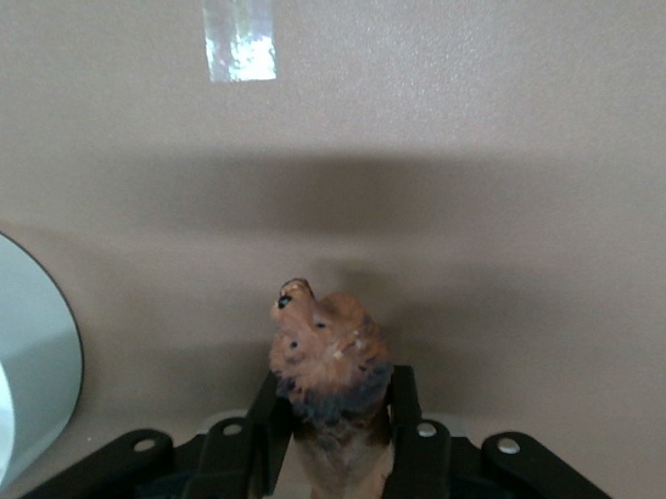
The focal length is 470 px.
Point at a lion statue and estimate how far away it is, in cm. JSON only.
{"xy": [328, 374], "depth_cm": 14.0}
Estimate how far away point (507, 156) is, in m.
0.170
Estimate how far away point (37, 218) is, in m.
0.173
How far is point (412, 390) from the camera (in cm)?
14.2
